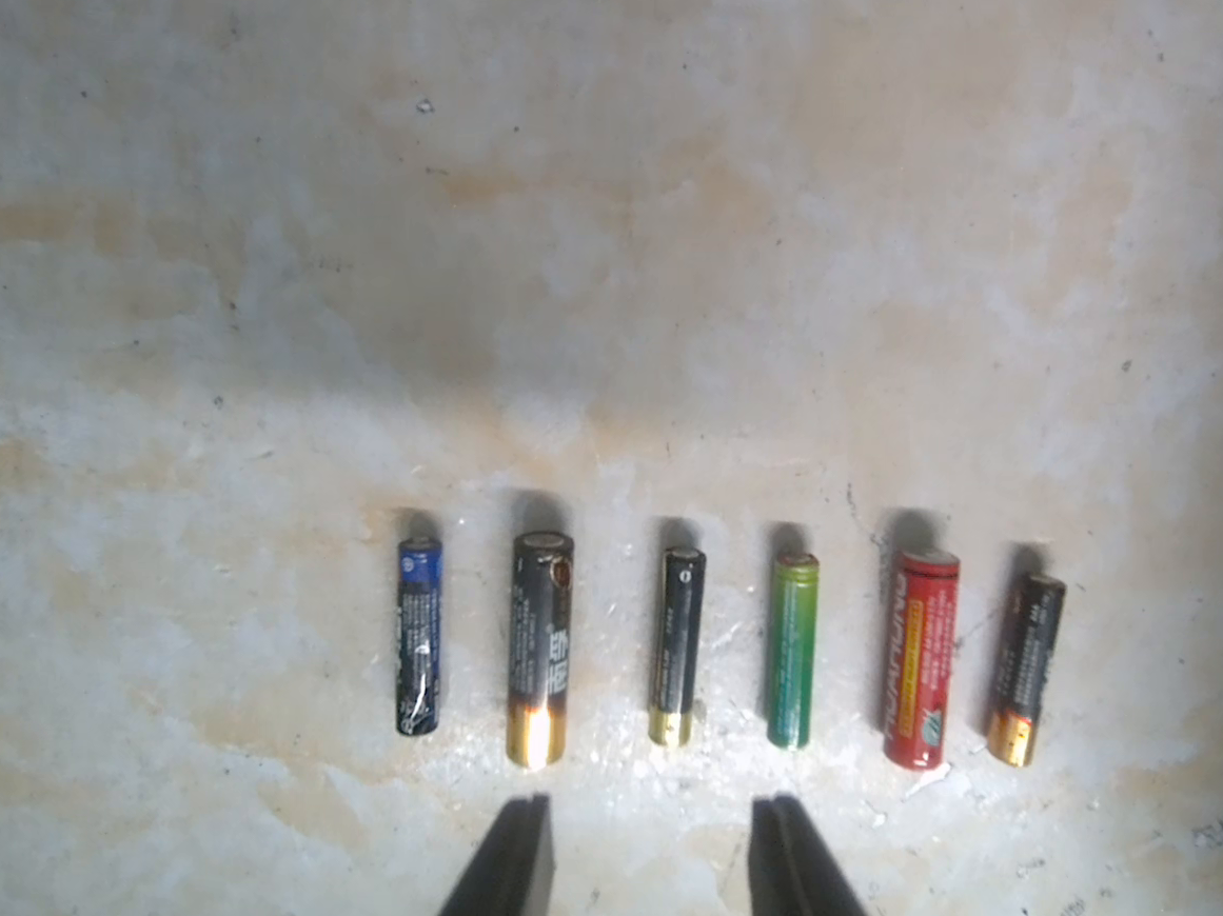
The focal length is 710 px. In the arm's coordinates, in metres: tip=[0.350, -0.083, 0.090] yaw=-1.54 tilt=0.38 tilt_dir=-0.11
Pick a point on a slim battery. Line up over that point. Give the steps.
Slim battery: at (684, 562)
Where the gripper would land: (653, 632)
Gap right in the picture ~ 0.006 m
Gap up in the picture ~ 0.016 m
Picture right, in the arm's axes = (cos(yaw), sin(yaw)) = (cos(-1.54), sin(-1.54)) = (0.031, -1.000)
Picture up, in the arm's axes = (-sin(yaw), cos(yaw)) = (1.000, 0.031)
Move = gap right * picture right + gap up * picture up = 0.006 * (0.031, -1.000) + 0.016 * (1.000, 0.031) = (0.016, -0.006) m
Target = tip + move = (0.350, -0.083) + (0.016, -0.006) = (0.366, -0.089) m
Distance to move = sqrt(0.016**2 + (-0.006)**2) = 0.017 m
Lined up before moving (within 0.02 m)? 0.017 < 0.02, so yes
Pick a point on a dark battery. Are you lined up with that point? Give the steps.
Dark battery: at (543, 553)
Where the gripper would land: (653, 632)
Gap right in the picture ~ -0.024 m
Gap up in the picture ~ 0.019 m
Picture right, in the arm's axes = (cos(yaw), sin(yaw)) = (cos(-1.54), sin(-1.54)) = (0.031, -1.000)
Picture up, in the arm's axes = (-sin(yaw), cos(yaw)) = (1.000, 0.031)
Move = gap right * picture right + gap up * picture up = -0.024 * (0.031, -1.000) + 0.019 * (1.000, 0.031) = (0.018, 0.025) m
Target = tip + move = (0.350, -0.083) + (0.018, 0.025) = (0.368, -0.058) m
Distance to move = sqrt(0.018**2 + 0.025**2) = 0.031 m
Lined up (within 0.02 m)? 0.031 >= 0.02, so no
